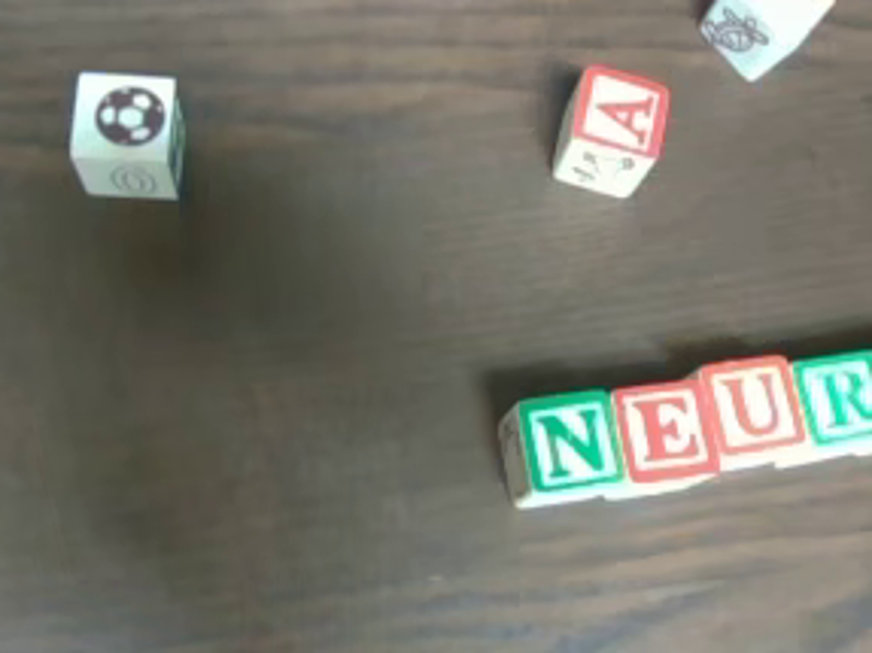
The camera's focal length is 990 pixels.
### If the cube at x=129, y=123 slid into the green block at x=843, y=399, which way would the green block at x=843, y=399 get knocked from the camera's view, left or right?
Right

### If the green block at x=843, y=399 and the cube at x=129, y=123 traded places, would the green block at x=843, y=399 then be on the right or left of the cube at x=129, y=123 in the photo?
Left

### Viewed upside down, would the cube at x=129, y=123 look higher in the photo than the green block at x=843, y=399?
No

